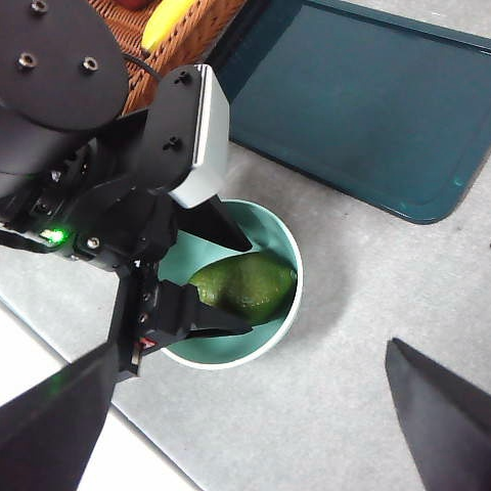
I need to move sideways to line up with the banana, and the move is 88 millimeters left.
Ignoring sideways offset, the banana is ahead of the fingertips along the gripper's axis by 363 millimeters.
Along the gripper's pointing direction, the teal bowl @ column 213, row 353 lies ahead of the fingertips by 167 millimeters.
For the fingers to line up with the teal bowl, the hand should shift 27 millimeters left.
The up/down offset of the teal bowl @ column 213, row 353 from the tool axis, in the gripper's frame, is 114 millimeters down.
